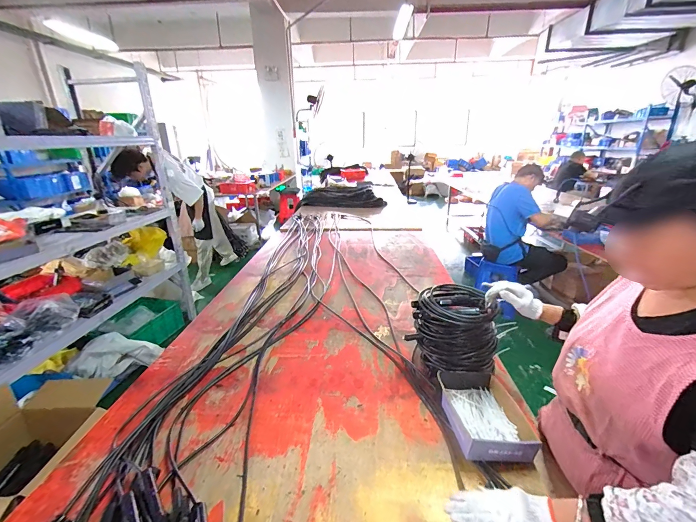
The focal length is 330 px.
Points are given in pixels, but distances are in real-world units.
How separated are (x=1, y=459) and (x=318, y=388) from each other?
1400 millimetres

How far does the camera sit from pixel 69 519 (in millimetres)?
671

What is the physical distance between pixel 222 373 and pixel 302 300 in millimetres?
556

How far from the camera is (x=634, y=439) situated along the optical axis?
1.823ft

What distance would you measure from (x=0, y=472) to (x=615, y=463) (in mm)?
2074

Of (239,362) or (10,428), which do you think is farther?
(10,428)

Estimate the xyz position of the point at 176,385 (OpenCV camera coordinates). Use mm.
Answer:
(-534, 388, 1024)

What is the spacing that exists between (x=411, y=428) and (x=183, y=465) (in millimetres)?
570

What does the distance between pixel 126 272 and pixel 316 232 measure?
1.303m

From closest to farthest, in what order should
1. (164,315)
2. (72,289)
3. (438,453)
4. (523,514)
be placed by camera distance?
(523,514) < (438,453) < (72,289) < (164,315)

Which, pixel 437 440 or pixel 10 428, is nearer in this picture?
pixel 437 440

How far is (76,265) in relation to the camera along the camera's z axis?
202.9 centimetres

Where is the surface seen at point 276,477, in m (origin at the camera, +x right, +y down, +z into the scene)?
(-0.165, 0.503, 0.766)

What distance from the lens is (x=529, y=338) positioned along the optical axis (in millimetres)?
2423

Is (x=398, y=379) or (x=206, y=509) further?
(x=398, y=379)

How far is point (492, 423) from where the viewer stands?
2.860ft

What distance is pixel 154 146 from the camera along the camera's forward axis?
2.267 metres

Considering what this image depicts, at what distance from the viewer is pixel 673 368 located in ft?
1.651

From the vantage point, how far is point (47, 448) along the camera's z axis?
4.710 feet

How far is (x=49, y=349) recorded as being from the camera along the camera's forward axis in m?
1.559

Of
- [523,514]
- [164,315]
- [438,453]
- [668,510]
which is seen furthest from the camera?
[164,315]

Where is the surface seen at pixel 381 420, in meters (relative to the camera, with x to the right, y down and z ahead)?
(0.093, 0.441, 0.910)

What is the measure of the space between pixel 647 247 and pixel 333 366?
0.888 meters
